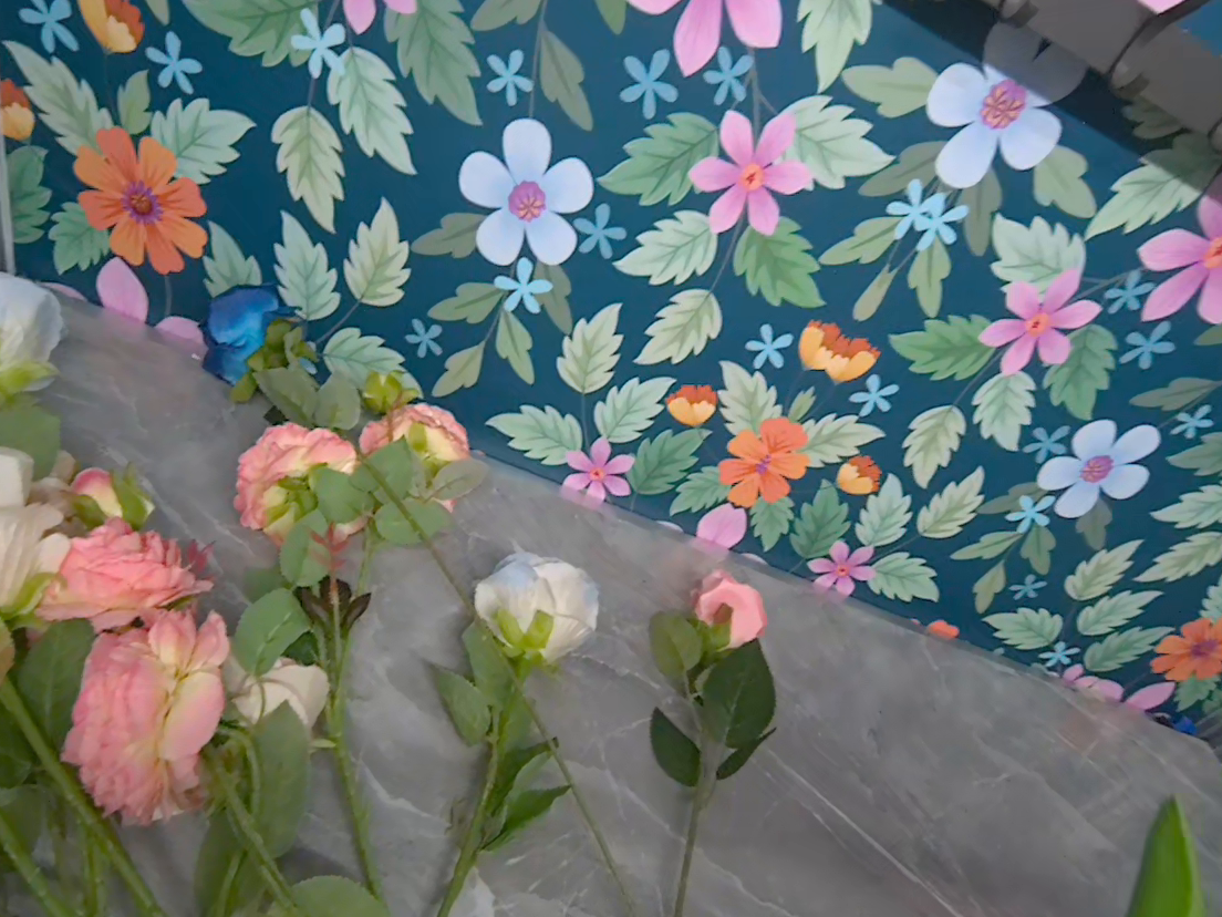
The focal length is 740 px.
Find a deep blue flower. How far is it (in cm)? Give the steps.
Pixel: (244, 311)
Edge pixels: (208, 369), (262, 287)
Size in the image = √((262 - 208)² + (369 - 287)²) = 98 px
Actual size ≈ 6.3 cm
Distance from the camera = focal length × actual size / size in the image = 740 × 6.3 / 98 = 47.6 cm
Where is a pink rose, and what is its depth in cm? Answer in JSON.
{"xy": [147, 708], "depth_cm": 27.3}
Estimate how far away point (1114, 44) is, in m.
0.396
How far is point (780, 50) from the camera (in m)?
0.439
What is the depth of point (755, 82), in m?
0.450
